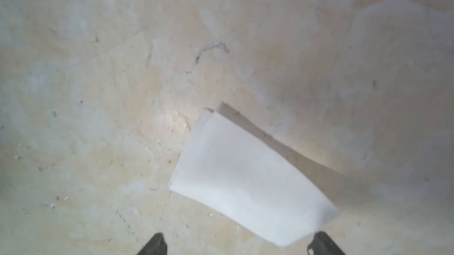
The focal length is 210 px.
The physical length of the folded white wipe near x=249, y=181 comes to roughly 9 centimetres.
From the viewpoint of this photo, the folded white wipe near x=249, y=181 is 12 centimetres away.
